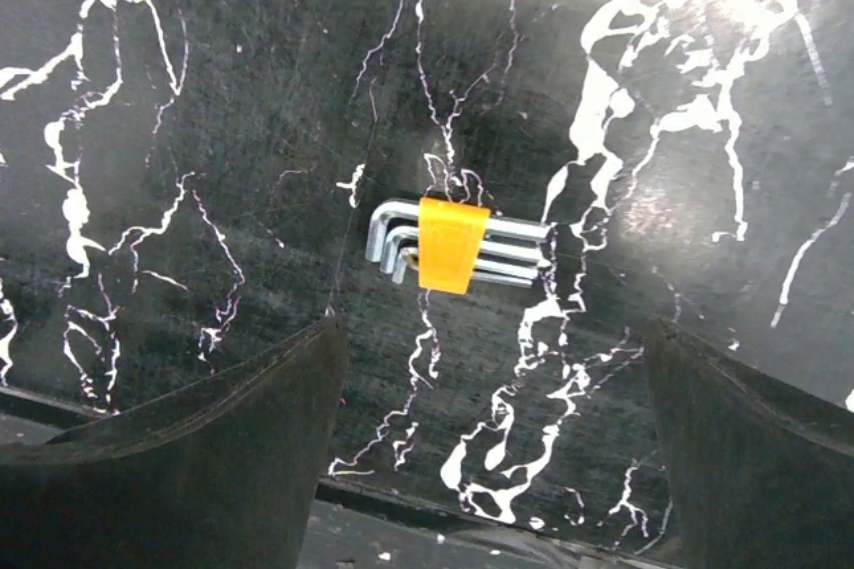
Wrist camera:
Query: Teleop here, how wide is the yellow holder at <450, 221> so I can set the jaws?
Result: ~2.1 cm.
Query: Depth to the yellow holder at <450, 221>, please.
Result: ~19.1 cm.
